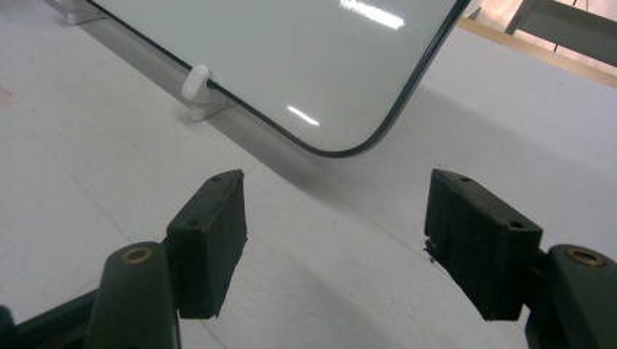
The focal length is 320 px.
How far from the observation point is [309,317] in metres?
0.138

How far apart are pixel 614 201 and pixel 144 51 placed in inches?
14.12

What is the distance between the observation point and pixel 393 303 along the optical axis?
146 millimetres

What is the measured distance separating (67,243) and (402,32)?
18.5 centimetres

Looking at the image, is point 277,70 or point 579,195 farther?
point 579,195

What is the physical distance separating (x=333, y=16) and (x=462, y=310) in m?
0.156

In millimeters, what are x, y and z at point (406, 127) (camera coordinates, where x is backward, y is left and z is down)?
(-232, -73, -34)

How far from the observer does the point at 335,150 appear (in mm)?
161

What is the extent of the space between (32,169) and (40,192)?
0.061ft

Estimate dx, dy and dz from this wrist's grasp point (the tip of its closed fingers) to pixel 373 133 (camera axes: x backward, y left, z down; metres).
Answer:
(-0.041, -0.023, -0.026)

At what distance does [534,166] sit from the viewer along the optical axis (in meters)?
0.221

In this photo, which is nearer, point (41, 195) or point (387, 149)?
point (41, 195)

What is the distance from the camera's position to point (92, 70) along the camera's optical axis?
0.232m

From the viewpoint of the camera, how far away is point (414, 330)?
0.457ft

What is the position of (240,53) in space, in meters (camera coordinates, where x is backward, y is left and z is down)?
(-0.183, 0.039, -0.070)

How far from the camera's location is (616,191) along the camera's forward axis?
214mm

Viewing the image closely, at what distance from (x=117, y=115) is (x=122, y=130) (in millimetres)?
16

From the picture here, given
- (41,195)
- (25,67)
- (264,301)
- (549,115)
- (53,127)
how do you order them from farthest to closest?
1. (549,115)
2. (25,67)
3. (53,127)
4. (41,195)
5. (264,301)

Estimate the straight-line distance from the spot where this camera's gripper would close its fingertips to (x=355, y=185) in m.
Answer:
0.080

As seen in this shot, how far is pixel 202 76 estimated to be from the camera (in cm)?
18.9

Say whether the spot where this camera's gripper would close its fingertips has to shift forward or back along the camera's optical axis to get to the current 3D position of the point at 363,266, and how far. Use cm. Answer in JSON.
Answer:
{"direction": "forward", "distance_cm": 4.4}

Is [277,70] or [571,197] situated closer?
[277,70]

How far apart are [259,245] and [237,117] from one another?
9.8 centimetres

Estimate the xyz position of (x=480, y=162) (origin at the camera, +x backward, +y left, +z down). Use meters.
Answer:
(-0.217, -0.119, -0.008)

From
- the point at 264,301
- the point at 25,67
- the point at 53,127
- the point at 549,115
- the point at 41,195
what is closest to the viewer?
the point at 264,301

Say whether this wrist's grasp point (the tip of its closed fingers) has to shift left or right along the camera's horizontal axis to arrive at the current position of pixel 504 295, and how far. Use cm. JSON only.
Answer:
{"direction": "right", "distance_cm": 3.6}

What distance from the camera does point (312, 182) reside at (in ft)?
0.615
